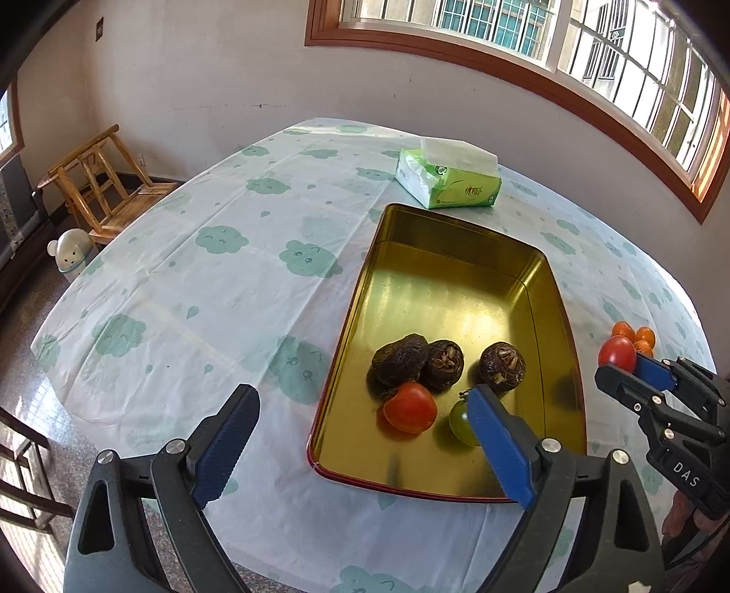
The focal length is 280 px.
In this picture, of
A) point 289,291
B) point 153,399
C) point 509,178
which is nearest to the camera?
point 153,399

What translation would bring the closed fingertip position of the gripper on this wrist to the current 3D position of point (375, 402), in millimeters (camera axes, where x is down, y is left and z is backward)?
(29, -8, -57)

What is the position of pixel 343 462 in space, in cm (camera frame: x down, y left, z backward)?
(9.7, 1.3, -15.9)

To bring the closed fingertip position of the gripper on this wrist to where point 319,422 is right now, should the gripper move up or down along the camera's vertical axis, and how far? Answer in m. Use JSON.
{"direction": "down", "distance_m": 0.020}

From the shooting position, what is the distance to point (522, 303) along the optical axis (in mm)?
268

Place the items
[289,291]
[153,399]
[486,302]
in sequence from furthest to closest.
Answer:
[486,302] → [289,291] → [153,399]

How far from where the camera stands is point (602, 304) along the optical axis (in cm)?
29.5

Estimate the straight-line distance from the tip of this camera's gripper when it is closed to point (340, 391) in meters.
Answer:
0.065

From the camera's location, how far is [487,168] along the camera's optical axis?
1.107ft

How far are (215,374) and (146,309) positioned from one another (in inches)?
4.19

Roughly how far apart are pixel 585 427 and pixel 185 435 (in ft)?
0.901

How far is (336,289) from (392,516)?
0.186 m

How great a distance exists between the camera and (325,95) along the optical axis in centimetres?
73.5

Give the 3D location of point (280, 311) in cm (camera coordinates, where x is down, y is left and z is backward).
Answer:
(0.1, 6.8, -22.5)

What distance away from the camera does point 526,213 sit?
1.339 feet

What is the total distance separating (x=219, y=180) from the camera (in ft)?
1.155

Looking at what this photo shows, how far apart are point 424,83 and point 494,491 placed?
36.62 inches

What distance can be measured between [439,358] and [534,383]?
10.4 cm

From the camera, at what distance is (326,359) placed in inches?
8.04

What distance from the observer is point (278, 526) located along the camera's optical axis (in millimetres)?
128

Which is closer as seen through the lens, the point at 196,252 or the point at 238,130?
the point at 196,252

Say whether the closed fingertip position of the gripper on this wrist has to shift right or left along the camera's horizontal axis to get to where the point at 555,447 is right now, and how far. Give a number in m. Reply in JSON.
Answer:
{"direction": "right", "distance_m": 0.059}

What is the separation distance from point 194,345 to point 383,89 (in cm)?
87.7

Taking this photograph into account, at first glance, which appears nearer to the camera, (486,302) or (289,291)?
(289,291)

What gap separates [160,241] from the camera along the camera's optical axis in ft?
0.856

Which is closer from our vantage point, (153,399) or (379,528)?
(379,528)

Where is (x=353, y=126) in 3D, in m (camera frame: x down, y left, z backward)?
(-0.430, 0.024, -0.558)
